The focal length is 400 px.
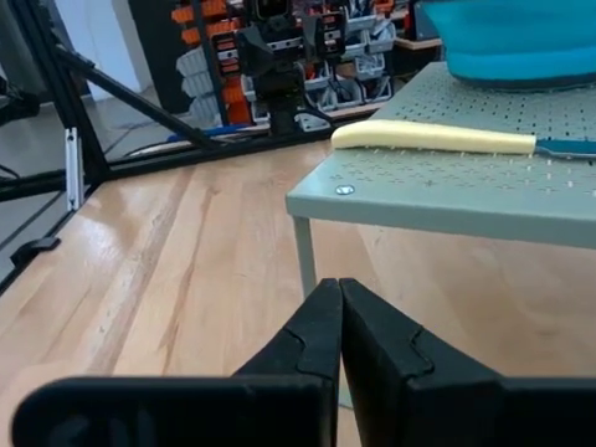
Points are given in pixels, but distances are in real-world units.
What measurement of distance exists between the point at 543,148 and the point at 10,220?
3.56m

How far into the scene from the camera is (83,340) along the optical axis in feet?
1.19

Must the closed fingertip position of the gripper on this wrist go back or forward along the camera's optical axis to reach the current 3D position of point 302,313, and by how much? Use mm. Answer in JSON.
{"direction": "back", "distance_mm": 28}

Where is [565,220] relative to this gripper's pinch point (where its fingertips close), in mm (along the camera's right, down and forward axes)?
(87, -20, 35)

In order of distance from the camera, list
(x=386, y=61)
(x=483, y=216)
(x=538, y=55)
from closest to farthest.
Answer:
(x=483, y=216), (x=538, y=55), (x=386, y=61)

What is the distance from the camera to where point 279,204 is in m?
0.54

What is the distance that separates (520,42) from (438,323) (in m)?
0.21

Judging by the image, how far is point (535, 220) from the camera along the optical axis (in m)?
0.15

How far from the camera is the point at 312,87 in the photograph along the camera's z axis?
224.4 cm

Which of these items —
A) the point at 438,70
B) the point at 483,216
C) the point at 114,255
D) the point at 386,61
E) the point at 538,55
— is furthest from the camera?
the point at 386,61

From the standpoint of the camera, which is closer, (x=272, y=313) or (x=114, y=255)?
(x=272, y=313)

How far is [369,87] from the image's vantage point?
2321 millimetres

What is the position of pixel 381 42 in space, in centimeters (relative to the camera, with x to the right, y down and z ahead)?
(44.8, -96.6, 213.9)

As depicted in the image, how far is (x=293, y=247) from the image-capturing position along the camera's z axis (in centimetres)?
44.2

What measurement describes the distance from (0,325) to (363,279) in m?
0.37

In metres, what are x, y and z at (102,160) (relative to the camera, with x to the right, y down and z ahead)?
(-0.361, -0.116, 0.736)

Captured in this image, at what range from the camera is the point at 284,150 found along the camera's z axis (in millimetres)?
730

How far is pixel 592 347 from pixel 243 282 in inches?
11.36

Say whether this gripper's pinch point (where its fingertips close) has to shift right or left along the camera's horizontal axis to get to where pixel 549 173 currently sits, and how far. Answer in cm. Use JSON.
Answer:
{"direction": "right", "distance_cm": 10.0}

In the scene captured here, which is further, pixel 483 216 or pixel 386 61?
pixel 386 61

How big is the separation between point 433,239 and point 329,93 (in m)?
2.03

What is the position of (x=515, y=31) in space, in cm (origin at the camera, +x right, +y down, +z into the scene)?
(14.0, -12.3, 25.5)

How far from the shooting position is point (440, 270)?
1.203 ft

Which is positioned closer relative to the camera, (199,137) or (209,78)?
(199,137)

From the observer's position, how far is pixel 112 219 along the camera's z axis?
1.952 ft

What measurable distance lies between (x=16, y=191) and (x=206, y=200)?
433 mm

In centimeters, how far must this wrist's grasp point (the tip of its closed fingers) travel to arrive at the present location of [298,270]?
29.7
